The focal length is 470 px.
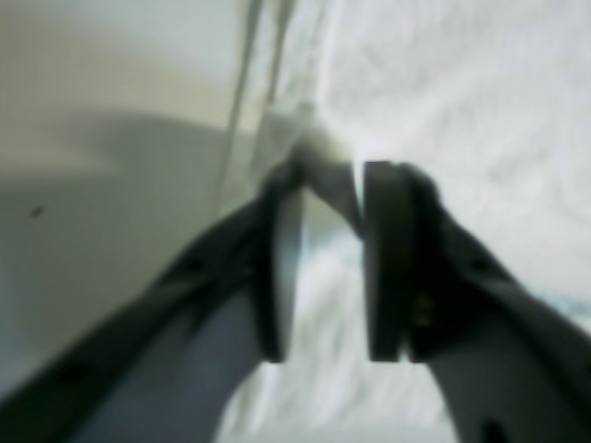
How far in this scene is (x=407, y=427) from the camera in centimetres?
15.8

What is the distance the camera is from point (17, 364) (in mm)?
133

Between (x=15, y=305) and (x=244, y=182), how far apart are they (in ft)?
0.236

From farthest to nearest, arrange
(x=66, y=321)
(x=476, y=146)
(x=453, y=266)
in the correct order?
1. (x=476, y=146)
2. (x=66, y=321)
3. (x=453, y=266)

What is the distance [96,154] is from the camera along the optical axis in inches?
5.69

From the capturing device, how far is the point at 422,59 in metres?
0.177

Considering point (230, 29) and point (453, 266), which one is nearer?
point (453, 266)

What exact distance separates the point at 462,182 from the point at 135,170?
0.382ft

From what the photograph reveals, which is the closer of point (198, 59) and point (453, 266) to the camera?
point (453, 266)

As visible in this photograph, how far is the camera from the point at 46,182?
0.461 ft

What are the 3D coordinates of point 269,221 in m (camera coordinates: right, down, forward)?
(-0.005, 0.000, 0.096)

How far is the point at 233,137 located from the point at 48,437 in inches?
4.48

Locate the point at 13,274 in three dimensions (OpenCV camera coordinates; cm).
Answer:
(-7.6, 1.5, 13.6)

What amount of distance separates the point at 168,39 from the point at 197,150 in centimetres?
3.7

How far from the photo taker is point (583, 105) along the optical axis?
0.649 feet

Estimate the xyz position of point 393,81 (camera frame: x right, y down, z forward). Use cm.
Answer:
(3.7, -5.3, 17.2)

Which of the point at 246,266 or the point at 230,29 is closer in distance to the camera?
the point at 246,266

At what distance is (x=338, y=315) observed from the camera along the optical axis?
15.6cm

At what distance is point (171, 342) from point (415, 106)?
13.6 centimetres

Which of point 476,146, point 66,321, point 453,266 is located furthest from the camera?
point 476,146

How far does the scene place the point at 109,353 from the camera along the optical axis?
0.066 metres

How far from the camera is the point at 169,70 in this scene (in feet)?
0.501

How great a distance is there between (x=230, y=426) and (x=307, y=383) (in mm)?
26
